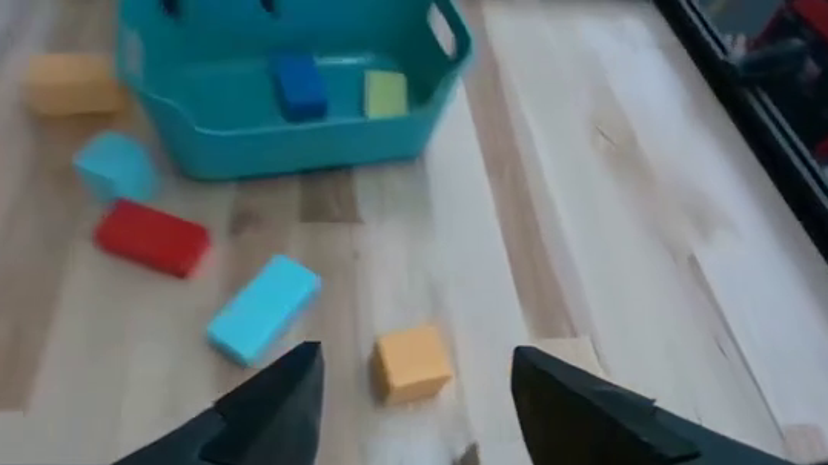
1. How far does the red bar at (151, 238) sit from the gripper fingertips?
8.8 inches
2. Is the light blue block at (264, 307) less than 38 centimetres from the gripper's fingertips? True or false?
true
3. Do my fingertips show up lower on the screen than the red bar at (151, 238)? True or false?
true
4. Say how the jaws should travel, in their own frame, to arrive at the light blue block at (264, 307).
left: 2.7 inches, down: 2.0 inches, forward: 5.7 inches
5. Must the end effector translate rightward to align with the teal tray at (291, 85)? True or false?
false
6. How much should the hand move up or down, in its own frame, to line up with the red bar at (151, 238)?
down: 0.8 inches
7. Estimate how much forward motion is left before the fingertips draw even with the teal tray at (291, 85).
11.3 inches
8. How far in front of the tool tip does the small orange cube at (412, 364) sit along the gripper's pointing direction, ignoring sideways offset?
4.5 inches
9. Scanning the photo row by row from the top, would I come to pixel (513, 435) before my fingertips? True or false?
false
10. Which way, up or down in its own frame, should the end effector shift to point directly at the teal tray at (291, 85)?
up
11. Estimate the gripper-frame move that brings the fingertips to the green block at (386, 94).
left: 0.1 inches, up: 2.2 inches, forward: 11.6 inches
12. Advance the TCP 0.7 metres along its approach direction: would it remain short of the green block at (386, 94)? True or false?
false
